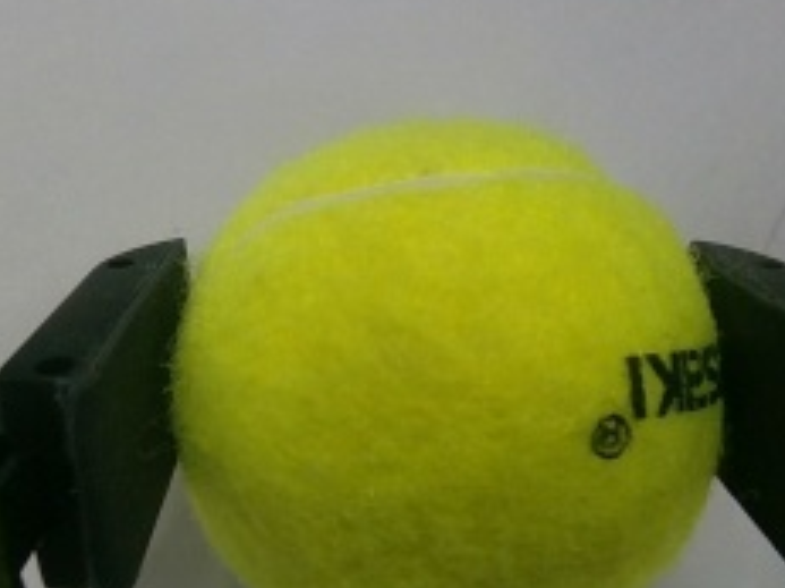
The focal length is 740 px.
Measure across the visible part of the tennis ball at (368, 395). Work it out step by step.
Physical size ≈ 6.3 cm
Opposite edges: (175, 395), (718, 395)
Size in pixels = 718 − 175 = 543 px
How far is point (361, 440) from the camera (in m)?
0.073
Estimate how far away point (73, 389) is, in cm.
7.2
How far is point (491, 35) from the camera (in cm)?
16.5
